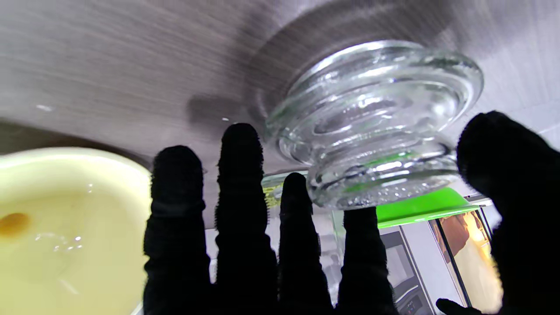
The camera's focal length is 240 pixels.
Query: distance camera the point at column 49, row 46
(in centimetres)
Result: That's 6.8 centimetres.
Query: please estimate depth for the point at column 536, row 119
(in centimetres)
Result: About 19.8 centimetres.
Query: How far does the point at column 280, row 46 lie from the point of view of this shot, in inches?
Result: 3.3 inches, roughly.
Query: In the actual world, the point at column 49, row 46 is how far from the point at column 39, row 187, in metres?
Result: Straight line: 0.108 metres.
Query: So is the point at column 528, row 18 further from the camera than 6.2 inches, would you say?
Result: No
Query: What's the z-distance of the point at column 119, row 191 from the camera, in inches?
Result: Around 6.1 inches.
